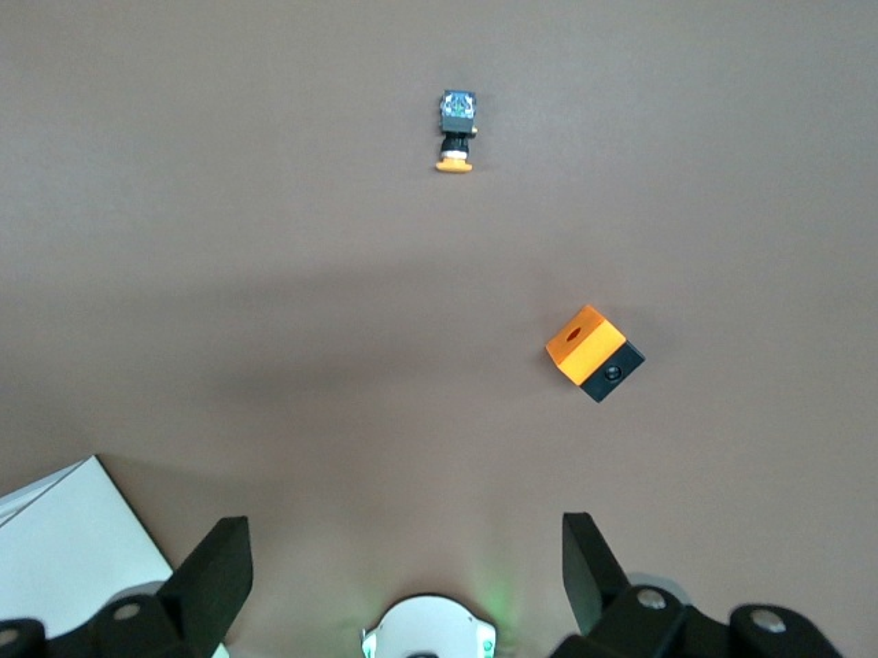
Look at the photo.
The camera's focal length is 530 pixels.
Question: In which direction, leftward or rightward from the camera, would a sideways sweep of the button seen at (454,132) bring it into contact with the orange block seen at (593,352)?
Answer: Rightward.

Question: If the camera wanted to lean toward the orange block seen at (593,352), which way would it lean, right or left?
Answer: Right.

Question: Which is safer from a crop that removes the bottom part of the photo, the orange block seen at (593,352) or the button seen at (454,132)?
Answer: The button.

